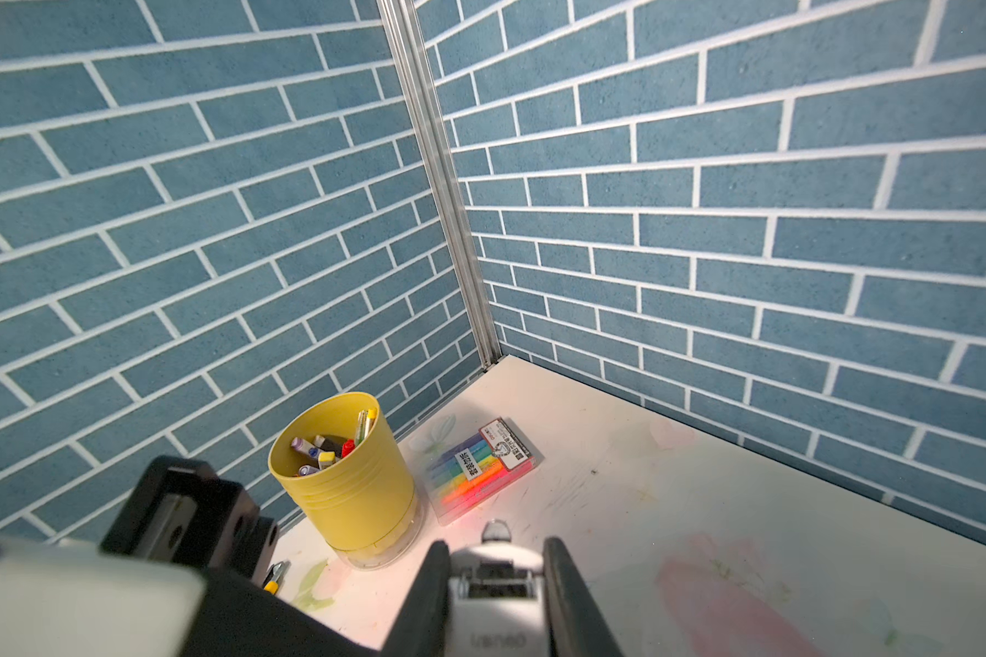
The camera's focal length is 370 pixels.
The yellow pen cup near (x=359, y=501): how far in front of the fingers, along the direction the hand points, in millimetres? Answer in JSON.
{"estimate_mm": 206}
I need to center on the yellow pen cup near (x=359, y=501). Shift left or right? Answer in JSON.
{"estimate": "left"}
